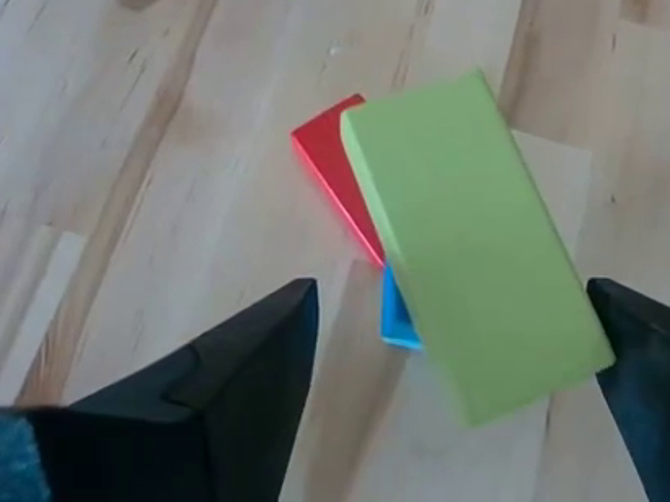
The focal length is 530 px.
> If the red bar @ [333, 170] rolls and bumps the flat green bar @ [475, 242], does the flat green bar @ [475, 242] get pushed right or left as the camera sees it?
right
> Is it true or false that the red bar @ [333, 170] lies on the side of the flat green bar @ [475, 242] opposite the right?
true
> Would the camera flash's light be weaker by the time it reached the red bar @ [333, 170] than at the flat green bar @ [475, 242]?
yes
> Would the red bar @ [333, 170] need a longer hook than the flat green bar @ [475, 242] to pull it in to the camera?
yes
